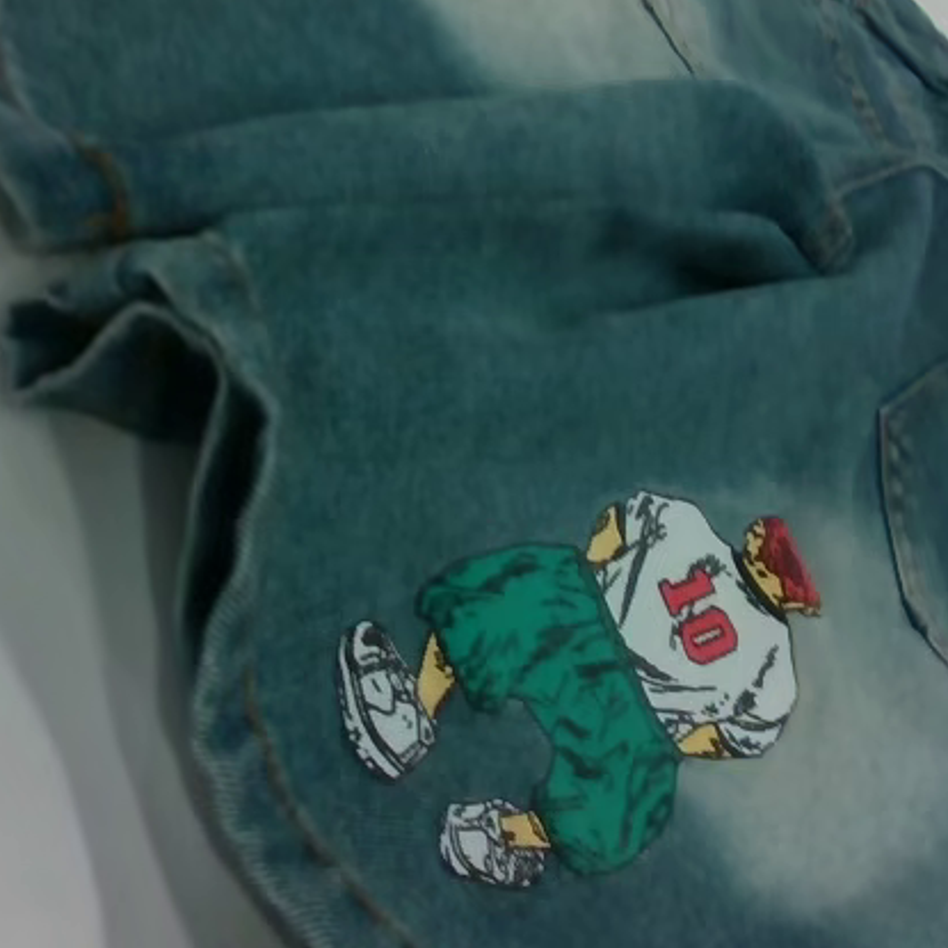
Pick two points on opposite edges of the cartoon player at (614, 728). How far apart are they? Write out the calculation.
Actual span: about 5.7 cm
Endpoints: (524, 547), (664, 827)
Span in pixels = sqrt((664 - 524)^2 + (827 - 547)^2) = 313 px
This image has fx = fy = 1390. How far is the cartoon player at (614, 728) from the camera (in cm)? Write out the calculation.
Distance from the camera = focal length * actual span / span in pixels = 1390 * 5.7 / 313 = 25.3 cm
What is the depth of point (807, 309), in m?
0.330
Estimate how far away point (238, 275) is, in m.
0.197
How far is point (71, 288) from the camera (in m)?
0.194
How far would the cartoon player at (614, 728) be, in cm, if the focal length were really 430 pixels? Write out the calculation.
Distance from the camera = focal length * actual span / span in pixels = 430 * 5.7 / 313 = 7.8 cm
